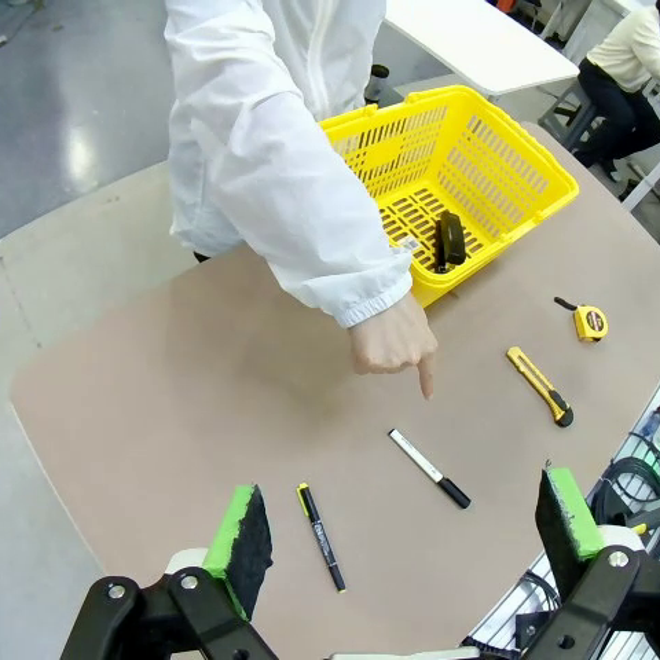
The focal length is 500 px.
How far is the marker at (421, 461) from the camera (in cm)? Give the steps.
Actual size: about 13.7 cm
Endpoints: (390, 431), (468, 505)
Size in pixels = sqrt((468 - 390)^2 + (505 - 431)^2) = 108 px
Distance from the camera = focal length * actual size / size in pixels = 500 * 13.7 / 108 = 63.4 cm
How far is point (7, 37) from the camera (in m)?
2.007
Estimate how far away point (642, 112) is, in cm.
216.4
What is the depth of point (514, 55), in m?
1.282
